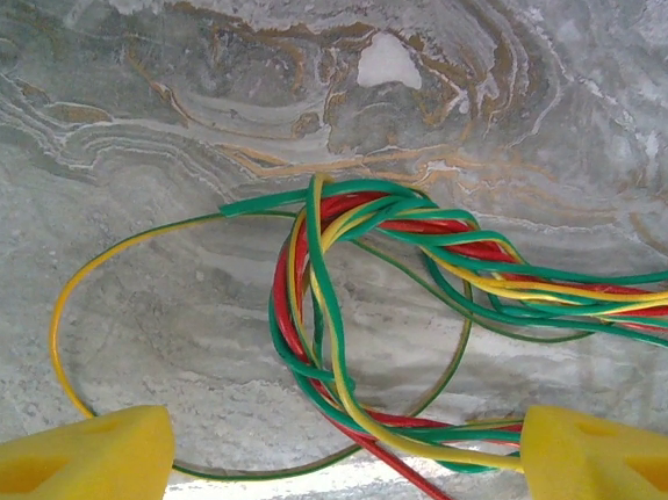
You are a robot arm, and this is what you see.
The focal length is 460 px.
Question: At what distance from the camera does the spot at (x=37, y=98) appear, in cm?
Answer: 12.8

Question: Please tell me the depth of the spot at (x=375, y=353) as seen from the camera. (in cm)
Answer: 14.8

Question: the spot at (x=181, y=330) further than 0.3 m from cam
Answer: No.

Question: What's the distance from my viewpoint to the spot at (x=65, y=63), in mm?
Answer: 130

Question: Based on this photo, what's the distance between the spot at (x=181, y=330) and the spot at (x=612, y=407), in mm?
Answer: 156

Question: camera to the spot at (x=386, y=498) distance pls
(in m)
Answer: 0.149

